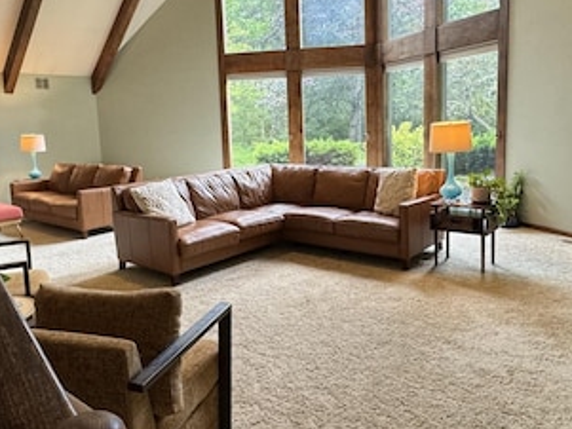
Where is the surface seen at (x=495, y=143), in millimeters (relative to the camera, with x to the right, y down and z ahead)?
(2380, -843, 5758)

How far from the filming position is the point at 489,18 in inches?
214

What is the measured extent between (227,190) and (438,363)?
10.3 ft

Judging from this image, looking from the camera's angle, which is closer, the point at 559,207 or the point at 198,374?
the point at 198,374

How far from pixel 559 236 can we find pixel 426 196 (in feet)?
5.29

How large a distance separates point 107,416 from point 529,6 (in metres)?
5.76

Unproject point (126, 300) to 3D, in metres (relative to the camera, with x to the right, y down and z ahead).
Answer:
(-0.60, 0.31, 1.87)

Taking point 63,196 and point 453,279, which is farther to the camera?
point 63,196

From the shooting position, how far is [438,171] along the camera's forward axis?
487 centimetres

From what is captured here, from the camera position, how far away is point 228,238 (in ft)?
15.0

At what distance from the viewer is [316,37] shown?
712 cm

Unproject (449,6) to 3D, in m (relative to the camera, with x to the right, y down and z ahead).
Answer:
(1.96, -2.53, 5.91)

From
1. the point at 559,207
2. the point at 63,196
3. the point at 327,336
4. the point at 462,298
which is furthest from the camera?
the point at 63,196

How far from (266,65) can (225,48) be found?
0.80 m

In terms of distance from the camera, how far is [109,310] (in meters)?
1.87

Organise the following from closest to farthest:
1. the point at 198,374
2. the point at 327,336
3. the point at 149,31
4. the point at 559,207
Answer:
1. the point at 198,374
2. the point at 327,336
3. the point at 559,207
4. the point at 149,31

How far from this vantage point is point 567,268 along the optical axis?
14.0 ft

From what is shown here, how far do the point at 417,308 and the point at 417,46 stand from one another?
388cm

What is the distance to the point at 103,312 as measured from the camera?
6.16 ft

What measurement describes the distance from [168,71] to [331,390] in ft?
22.0

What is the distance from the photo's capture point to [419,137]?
21.3 ft

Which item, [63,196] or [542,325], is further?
[63,196]

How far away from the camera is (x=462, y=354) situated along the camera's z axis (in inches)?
115
